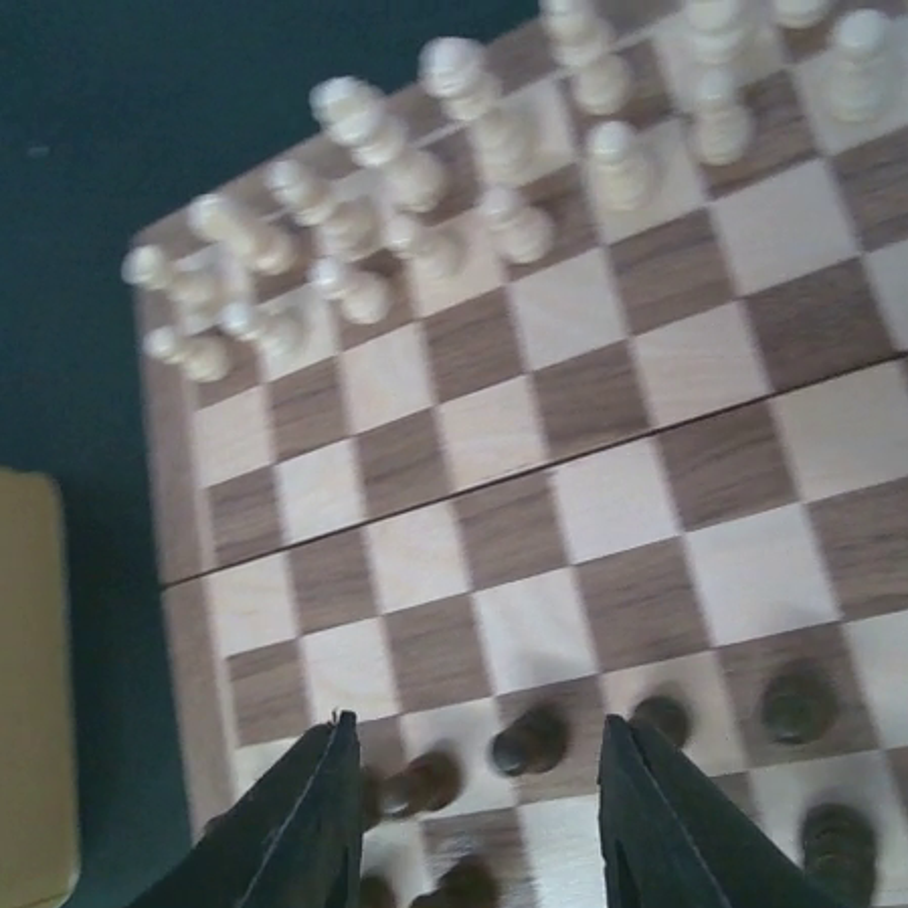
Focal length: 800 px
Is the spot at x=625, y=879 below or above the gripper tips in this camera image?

Below.

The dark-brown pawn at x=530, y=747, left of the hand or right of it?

Right.

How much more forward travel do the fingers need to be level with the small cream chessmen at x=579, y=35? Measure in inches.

Approximately 6.6 inches.

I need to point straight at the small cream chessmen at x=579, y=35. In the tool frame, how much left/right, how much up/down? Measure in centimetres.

2.7 centimetres to the right, 8.9 centimetres up.

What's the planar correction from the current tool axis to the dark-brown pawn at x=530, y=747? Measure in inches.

0.5 inches to the right, 2.7 inches down.

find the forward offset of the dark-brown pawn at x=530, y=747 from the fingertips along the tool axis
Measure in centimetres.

Approximately 7.5 centimetres.

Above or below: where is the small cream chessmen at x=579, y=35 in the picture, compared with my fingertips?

Above.

